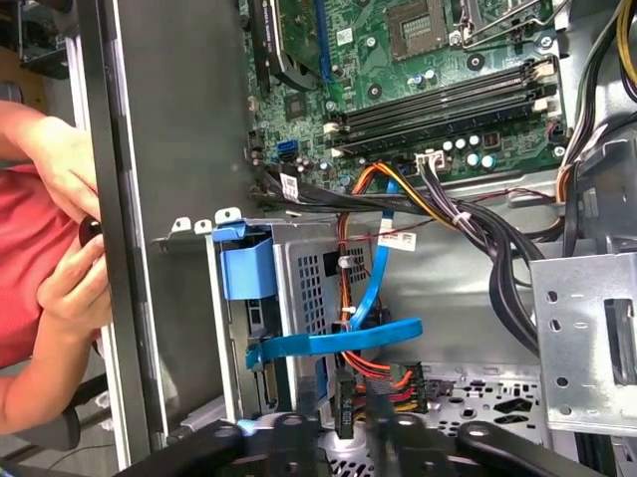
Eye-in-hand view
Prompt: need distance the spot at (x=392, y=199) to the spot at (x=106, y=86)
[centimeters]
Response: The spot at (x=392, y=199) and the spot at (x=106, y=86) are 18.3 cm apart.

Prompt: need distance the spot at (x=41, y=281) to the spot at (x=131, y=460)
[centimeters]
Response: The spot at (x=41, y=281) and the spot at (x=131, y=460) are 54.2 cm apart.

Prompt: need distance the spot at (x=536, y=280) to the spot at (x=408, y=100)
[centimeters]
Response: The spot at (x=536, y=280) and the spot at (x=408, y=100) are 19.5 cm apart.

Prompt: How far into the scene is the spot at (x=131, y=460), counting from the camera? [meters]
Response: The z-distance from the camera to the spot at (x=131, y=460) is 0.225 m.

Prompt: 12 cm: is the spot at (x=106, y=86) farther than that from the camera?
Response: Yes

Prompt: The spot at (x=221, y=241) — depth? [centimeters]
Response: Measured from the camera, the spot at (x=221, y=241) is 21.3 cm away.

